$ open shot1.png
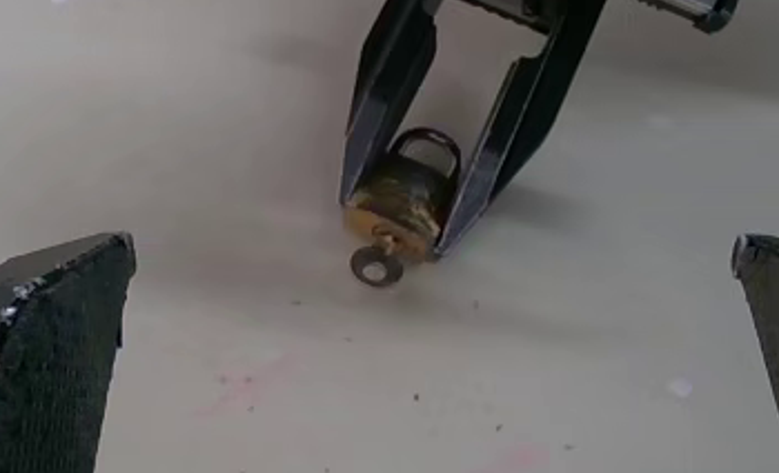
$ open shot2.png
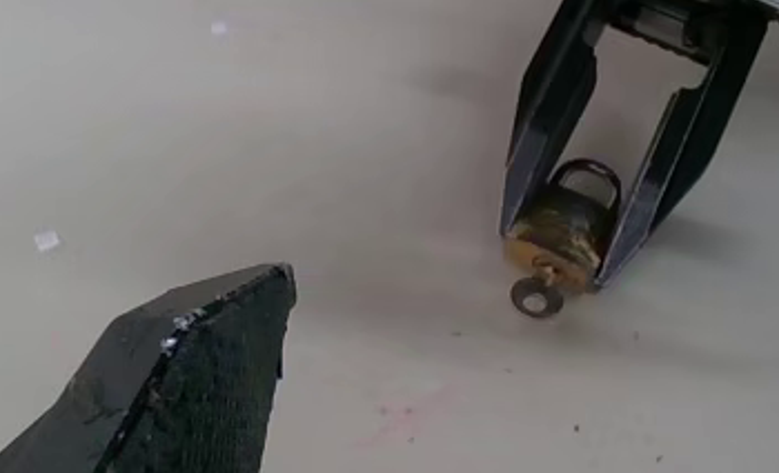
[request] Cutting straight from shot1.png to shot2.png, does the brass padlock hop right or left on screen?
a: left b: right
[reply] b
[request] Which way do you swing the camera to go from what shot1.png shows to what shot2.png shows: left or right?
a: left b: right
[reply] a
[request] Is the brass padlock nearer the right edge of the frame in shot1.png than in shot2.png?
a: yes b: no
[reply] b
